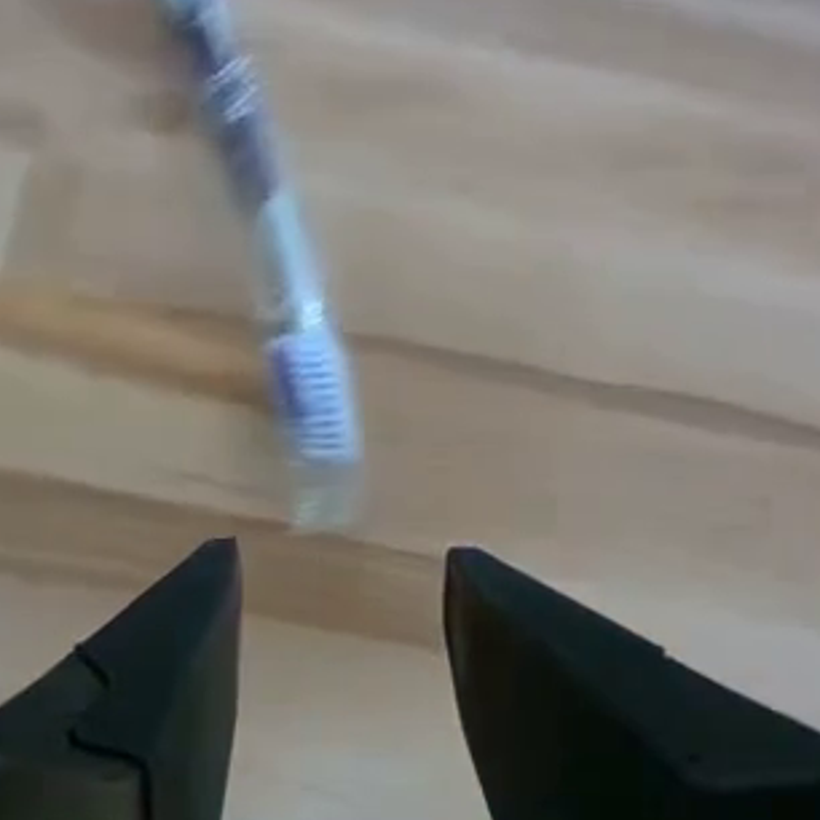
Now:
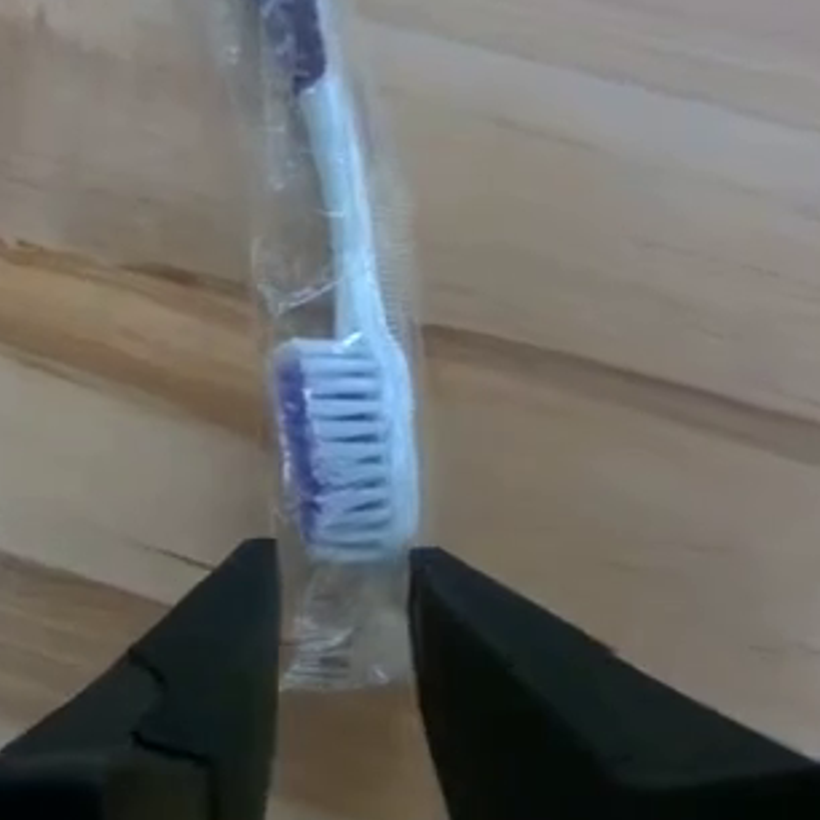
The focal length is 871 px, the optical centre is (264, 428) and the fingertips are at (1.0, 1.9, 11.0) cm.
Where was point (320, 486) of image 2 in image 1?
[301, 413]
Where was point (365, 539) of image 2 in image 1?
[329, 443]
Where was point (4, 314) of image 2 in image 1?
[77, 340]
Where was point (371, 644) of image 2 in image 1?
[330, 508]
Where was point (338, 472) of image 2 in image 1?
[312, 404]
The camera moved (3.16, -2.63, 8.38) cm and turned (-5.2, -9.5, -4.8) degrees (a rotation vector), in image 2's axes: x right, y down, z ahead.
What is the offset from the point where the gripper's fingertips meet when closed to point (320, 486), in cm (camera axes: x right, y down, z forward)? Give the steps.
Same point in image 1: (301, 413)
Lens distortion: small
Corrected for the turn = (301, 413) rotated by (5.2, 9.5, 4.8) degrees = (453, 342)
Parallax in y = 342 − 486 = -144 px
Pixels from centre = 342 − 428 = -86 px
Depth = (focal length × move down − pixels from centre × move ahead) / parallax = (871 × (-2.63) − (-86) × 8.38) / (-144) = (-2290.73 − (-720.68)) / (-144) = -1570.05 / (-144) = 10.9 cm
Right of the camera = (x − centre x) × depth / focal length = (320 − 264) × 10.9 / 871 = 0.7 cm
Down from the camera = (y − centre y) × depth / focal length = (486 − 428) × 10.9 / 871 = 0.7 cm
From the fingertips = (right, down, depth) − fingertips = (0.7, 0.7, 10.9) − (1.0, 1.9, 11.0) = (-0.3, -1.2, -0.1) cm
Between the fingers? maybe
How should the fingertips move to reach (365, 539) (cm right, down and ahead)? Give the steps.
Same point in image 1: (329, 443)
Lens distortion: small
Corrected for the turn = (329, 443) rotated by (5.2, 9.5, 4.8) degrees = (479, 375)
Parallax in y = 375 − 539 = -164 px
Pixels from centre = 375 − 428 = -53 px
Depth = (focal length × move down − pixels from centre × move ahead) / parallax = (871 × (-2.63) − (-53) × 8.38) / (-164) = (-2290.73 − (-444.14)) / (-164) = -1846.59 / (-164) = 11.3 cm
Right of the camera = (x − centre x) × depth / focal length = (365 − 264) × 11.3 / 871 = 1.3 cm
Down from the camera = (y − centre y) × depth / focal length = (539 − 428) × 11.3 / 871 = 1.4 cm
From the fingertips = (right, down, depth) − fingertips = (1.3, 1.4, 11.3) − (1.0, 1.9, 11.0) = (0.3, -0.5, 0.3) cm
Between the fingers? yes
